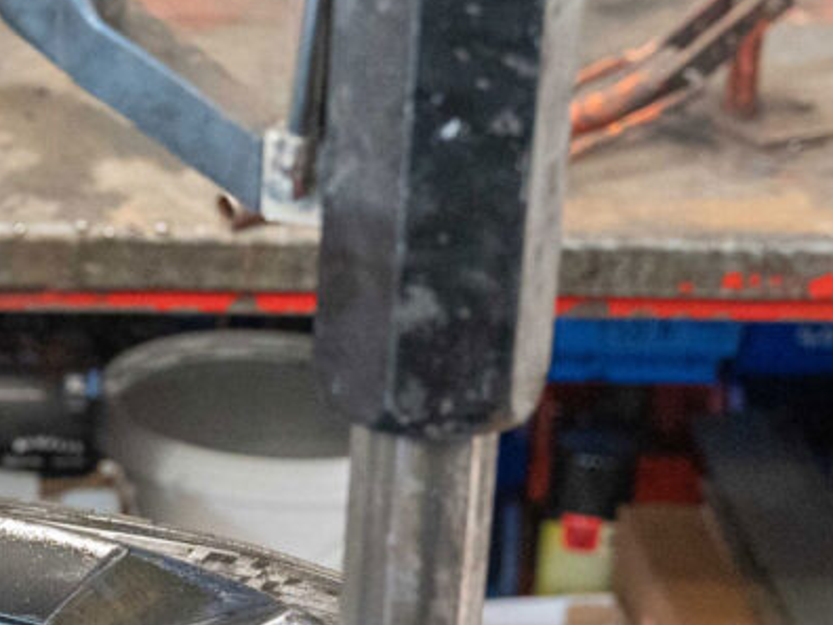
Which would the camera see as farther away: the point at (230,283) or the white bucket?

white bucket

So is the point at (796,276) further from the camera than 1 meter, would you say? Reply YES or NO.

YES

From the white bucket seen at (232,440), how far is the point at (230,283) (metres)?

0.44

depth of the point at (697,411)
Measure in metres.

2.66

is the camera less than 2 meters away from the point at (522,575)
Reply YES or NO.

NO

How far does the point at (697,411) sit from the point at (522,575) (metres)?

0.16

